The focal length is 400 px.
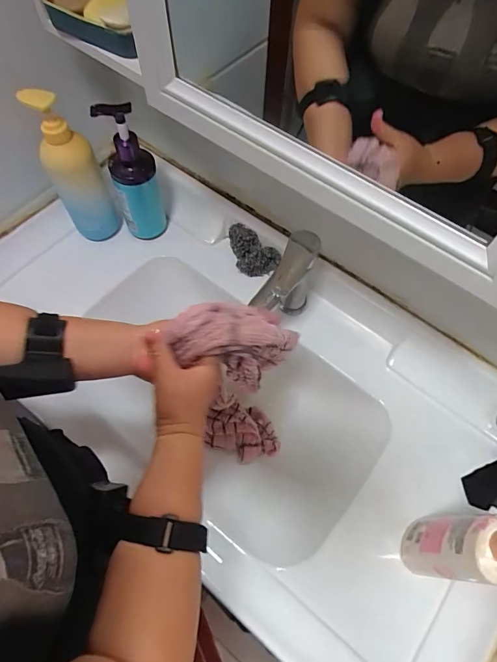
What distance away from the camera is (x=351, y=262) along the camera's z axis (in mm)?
630

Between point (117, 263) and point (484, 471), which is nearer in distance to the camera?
point (484, 471)

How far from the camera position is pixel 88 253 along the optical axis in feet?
2.322

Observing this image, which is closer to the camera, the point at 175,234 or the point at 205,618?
the point at 175,234

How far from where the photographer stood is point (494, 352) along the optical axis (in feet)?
1.893

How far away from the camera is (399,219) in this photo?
1.137 ft

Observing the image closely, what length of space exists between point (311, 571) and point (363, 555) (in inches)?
3.02

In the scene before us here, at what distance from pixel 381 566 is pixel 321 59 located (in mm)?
735

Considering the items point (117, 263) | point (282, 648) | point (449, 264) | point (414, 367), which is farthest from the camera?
point (117, 263)

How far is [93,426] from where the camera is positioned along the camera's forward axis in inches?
22.84

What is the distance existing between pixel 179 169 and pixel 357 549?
2.206 ft

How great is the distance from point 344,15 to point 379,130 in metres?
0.198

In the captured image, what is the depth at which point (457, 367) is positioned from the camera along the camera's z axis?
1.991 feet

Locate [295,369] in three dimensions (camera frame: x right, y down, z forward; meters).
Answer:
(0.083, 0.068, 0.711)

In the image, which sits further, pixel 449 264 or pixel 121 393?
pixel 121 393

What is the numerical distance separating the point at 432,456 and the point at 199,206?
0.559 metres

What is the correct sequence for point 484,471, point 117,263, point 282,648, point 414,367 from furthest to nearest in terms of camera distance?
1. point 117,263
2. point 414,367
3. point 484,471
4. point 282,648

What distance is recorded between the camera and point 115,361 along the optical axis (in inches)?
17.48

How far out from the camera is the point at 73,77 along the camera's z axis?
655mm

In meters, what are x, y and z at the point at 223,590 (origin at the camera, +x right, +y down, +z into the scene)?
(-0.030, 0.314, 0.488)

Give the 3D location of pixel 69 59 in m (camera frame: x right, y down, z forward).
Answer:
(-0.277, -0.421, 0.627)

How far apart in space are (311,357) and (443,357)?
202mm

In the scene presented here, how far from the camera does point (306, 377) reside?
69.9 cm
